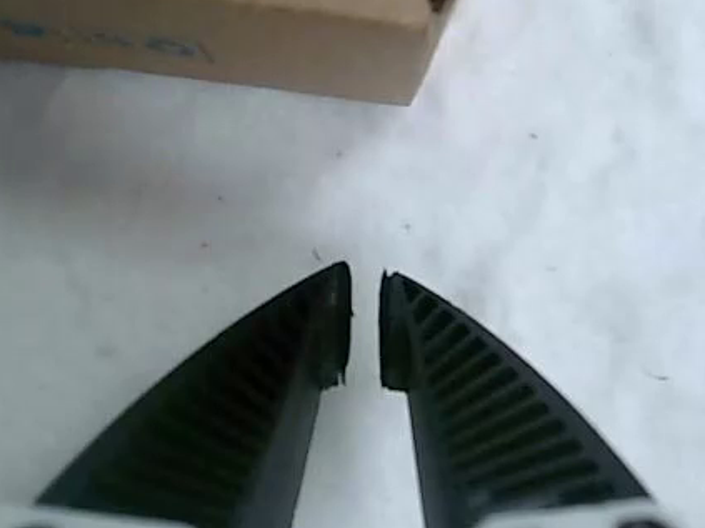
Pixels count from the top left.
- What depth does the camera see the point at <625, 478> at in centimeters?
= 9.0
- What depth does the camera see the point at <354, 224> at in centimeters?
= 16.4
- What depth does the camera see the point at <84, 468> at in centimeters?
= 9.4
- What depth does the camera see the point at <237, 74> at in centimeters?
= 14.8
